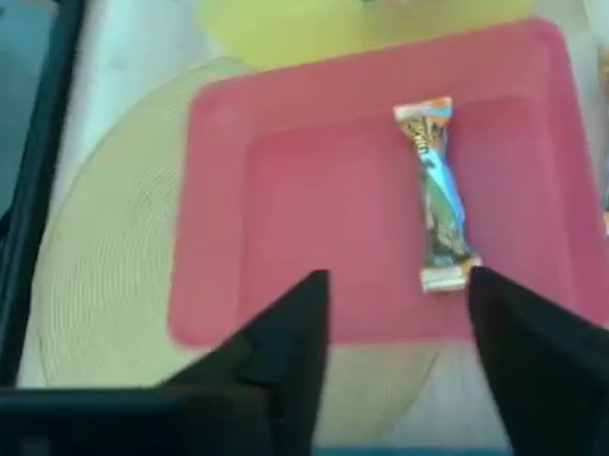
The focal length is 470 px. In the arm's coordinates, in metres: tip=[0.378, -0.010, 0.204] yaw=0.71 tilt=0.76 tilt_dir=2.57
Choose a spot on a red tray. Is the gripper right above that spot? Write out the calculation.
Red tray: at (302, 204)
Going straight down, the gripper lands at: (455, 347)
Error right in the picture ≈ -0.107 m
Error up in the picture ≈ 0.108 m
Picture right, in the arm's axes = (cos(yaw), sin(yaw)) = (cos(0.71), sin(0.71)) = (0.758, 0.652)
Picture up, in the arm's axes = (-sin(yaw), cos(yaw)) = (-0.652, 0.758)
Move = error right * picture right + error up * picture up = -0.107 * (0.758, 0.652) + 0.108 * (-0.652, 0.758) = (-0.152, 0.012) m
New position = tip + move = (0.378, -0.010) + (-0.152, 0.012) = (0.226, 0.002) m
Length of the move = sqrt((-0.152)^2 + 0.012^2) = 0.152 m
Lined up (within 0.02 m)? 0.152 >= 0.02, so no
